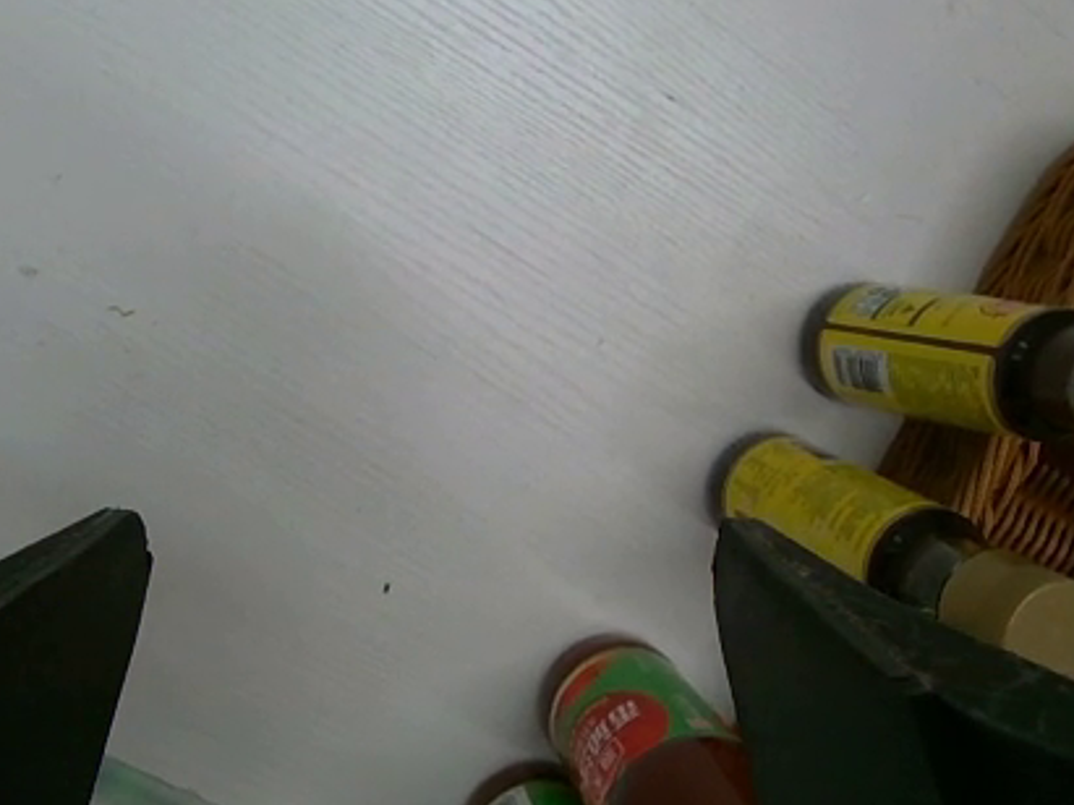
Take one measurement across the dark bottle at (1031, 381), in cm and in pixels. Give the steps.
True size ≈ 3.4 cm
Edge pixels: (1024, 435), (1043, 305)
Apparent size = √((1043 − 1024)² + (435 − 305)²) = 131 px
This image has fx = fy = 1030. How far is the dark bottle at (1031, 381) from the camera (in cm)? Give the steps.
Depth = focal length × true size / apparent size = 1030 × 3.4 / 131 = 26.7 cm
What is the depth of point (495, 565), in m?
0.36
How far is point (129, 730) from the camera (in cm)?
35.3
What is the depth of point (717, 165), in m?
0.35
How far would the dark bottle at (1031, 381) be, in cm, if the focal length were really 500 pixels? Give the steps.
Depth = focal length × true size / apparent size = 500 × 3.4 / 131 = 13.0 cm
